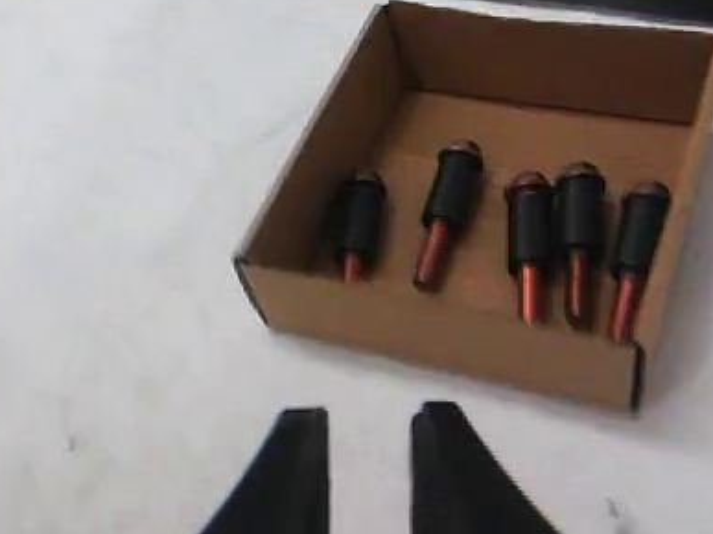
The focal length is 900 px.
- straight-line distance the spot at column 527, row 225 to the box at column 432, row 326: 6.8 centimeters
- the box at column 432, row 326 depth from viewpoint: 32.1 centimeters
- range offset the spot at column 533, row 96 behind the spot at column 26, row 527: 7.6 centimeters
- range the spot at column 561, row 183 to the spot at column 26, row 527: 24.4 centimeters
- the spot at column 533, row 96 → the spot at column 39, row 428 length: 25.5 centimeters
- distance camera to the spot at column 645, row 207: 35.0 centimeters
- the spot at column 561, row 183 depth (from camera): 37.1 centimeters
